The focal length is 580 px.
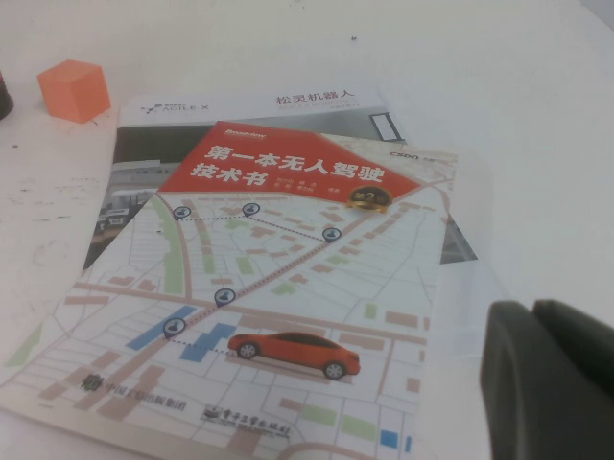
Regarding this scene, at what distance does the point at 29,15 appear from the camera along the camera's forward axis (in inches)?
27.52

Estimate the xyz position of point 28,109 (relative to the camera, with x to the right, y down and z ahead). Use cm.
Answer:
(-23.5, -11.0, 50.7)

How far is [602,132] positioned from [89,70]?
1.347ft

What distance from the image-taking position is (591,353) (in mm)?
92

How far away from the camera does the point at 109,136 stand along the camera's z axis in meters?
0.467

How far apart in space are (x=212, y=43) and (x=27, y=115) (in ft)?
0.687

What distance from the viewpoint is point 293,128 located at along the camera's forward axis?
46.9 centimetres

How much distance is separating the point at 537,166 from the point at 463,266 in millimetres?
129

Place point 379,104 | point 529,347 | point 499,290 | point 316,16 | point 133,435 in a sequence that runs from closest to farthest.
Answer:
point 529,347, point 133,435, point 499,290, point 379,104, point 316,16

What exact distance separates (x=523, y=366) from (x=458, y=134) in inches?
15.25

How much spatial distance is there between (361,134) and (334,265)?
0.175 metres

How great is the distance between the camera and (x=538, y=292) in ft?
1.034

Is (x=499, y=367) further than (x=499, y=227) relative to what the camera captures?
No

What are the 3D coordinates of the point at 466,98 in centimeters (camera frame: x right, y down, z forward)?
(14.4, -11.9, 50.1)

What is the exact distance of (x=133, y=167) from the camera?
428mm

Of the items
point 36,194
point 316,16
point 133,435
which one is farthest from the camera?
point 316,16

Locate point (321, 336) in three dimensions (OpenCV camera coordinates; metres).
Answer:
(0.011, 0.048, 0.275)

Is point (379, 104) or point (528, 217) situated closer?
point (528, 217)

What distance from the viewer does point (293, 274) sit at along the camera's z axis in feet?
1.013

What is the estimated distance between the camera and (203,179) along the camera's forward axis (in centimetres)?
38.2

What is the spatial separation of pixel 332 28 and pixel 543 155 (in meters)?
0.310

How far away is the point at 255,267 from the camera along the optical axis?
313 millimetres

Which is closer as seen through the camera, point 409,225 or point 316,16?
point 409,225
